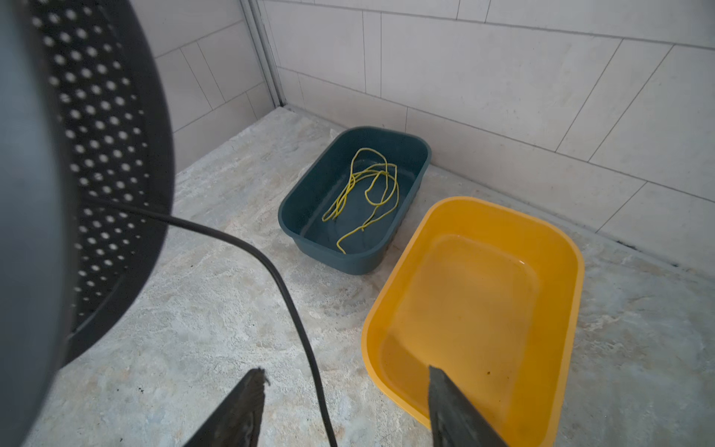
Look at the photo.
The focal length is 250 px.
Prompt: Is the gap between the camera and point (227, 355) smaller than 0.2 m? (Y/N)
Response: N

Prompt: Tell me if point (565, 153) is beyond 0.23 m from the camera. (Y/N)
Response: Y

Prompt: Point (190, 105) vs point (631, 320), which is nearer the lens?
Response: Point (631, 320) is nearer.

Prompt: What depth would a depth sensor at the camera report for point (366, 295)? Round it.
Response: Maybe 0.34 m.

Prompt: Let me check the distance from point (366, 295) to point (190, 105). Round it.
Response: Around 0.57 m.

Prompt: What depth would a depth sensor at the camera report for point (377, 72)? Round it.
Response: I'd say 0.46 m.

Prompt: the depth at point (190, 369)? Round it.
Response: 0.32 m or so.

